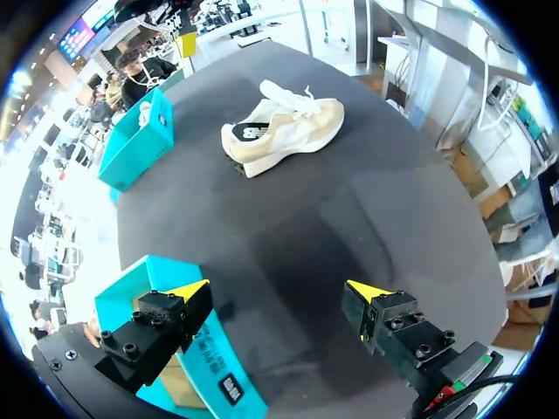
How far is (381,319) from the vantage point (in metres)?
0.062

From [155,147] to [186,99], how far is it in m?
0.338

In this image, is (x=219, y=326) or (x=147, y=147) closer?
(x=219, y=326)

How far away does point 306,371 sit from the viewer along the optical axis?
24.7 centimetres

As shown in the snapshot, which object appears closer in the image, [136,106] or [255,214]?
[255,214]

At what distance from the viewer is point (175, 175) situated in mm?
472

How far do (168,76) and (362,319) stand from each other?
75.29 inches

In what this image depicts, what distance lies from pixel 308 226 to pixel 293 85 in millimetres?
467

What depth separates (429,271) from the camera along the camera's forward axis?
25.5 cm

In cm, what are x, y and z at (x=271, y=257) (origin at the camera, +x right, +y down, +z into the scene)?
(-1.3, 8.2, 33.6)

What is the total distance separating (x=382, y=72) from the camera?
137.0 cm

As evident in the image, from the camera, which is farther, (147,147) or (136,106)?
(136,106)

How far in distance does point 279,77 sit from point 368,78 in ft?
5.342

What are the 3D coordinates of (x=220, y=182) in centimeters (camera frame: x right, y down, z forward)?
(-13.7, -7.5, 42.1)

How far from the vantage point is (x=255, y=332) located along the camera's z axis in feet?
0.962

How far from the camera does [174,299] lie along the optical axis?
6.7 centimetres

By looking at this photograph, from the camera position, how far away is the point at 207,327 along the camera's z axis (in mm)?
267
